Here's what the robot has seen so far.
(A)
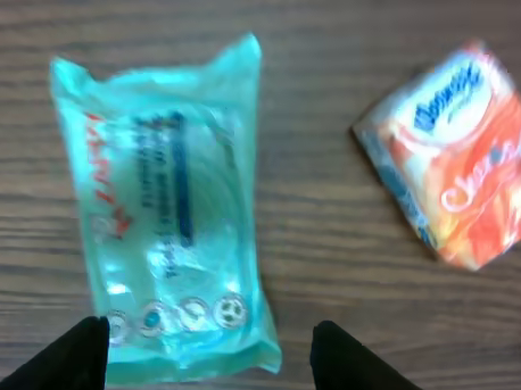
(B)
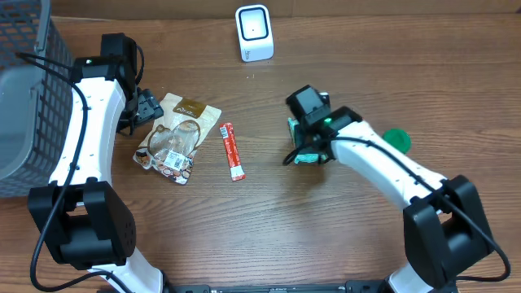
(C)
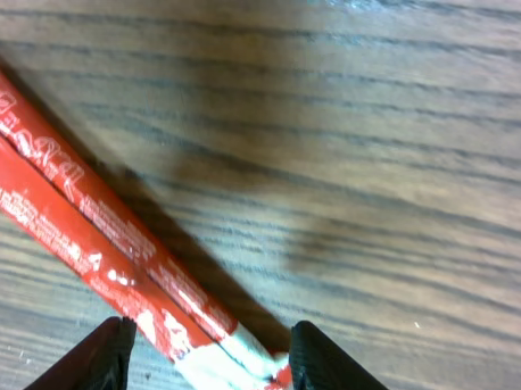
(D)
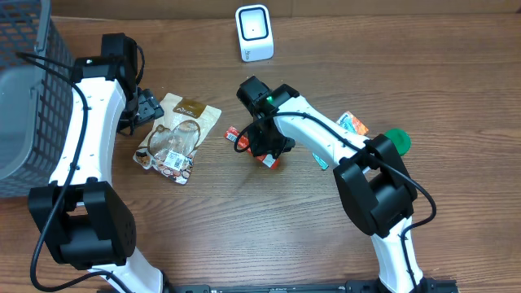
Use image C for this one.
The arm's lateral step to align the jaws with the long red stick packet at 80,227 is 3.7 centimetres left.
